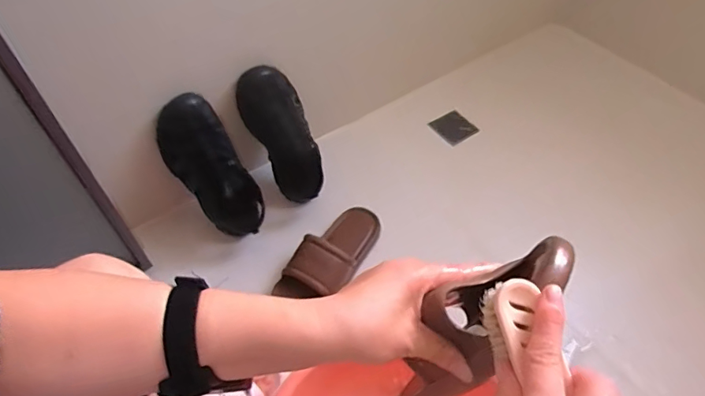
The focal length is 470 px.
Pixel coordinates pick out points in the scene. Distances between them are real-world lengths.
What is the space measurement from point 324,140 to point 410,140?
0.725 ft

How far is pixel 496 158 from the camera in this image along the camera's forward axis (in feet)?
3.865

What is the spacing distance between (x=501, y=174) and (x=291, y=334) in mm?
952

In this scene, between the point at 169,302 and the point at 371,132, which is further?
the point at 371,132

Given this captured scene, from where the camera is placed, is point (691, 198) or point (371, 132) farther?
point (691, 198)

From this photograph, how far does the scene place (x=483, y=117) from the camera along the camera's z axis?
4.026 feet

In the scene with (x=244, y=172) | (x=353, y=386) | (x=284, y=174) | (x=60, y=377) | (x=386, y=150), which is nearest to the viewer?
(x=60, y=377)

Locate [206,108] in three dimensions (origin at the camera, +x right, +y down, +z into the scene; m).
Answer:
(-0.267, -0.163, 0.848)

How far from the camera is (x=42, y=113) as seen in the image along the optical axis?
66.6 centimetres

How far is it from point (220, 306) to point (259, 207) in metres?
0.626

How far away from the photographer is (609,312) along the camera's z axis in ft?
3.125

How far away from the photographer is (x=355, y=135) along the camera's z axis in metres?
1.168

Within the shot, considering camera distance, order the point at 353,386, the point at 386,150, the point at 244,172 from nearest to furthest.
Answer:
the point at 353,386 < the point at 244,172 < the point at 386,150

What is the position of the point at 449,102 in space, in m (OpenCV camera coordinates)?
(0.258, -0.256, 1.242)

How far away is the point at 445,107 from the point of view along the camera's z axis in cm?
123.6

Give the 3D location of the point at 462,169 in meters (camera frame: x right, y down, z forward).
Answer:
(0.277, -0.070, 1.170)

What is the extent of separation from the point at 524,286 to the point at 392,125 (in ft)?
3.072

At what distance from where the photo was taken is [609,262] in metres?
1.081

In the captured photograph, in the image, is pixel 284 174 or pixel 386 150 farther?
pixel 386 150

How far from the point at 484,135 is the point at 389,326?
968 millimetres

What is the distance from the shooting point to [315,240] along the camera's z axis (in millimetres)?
887

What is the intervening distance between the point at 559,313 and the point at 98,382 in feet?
0.968

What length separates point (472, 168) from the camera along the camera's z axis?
1169 mm
